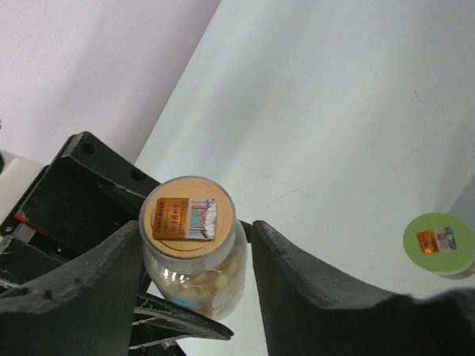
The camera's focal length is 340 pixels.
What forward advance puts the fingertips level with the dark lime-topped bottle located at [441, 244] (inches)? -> Around 2in to go.
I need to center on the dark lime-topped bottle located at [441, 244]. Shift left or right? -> Hmm, right.
